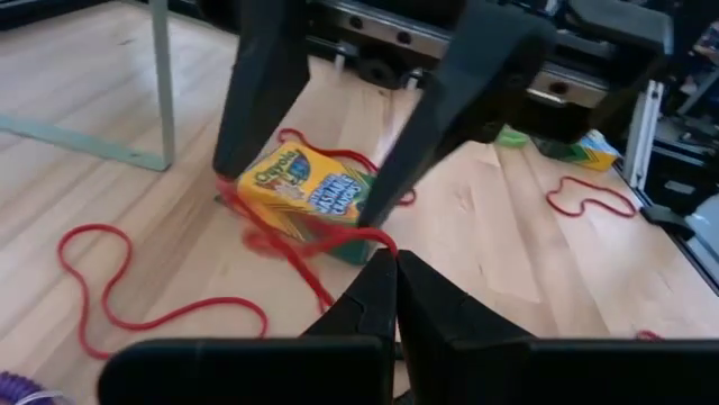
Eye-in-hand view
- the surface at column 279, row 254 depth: 23.7 cm
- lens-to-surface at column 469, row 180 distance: 37.4 cm
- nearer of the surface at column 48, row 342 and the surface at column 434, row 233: the surface at column 48, row 342
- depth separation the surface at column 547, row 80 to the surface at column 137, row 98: 19.6 cm
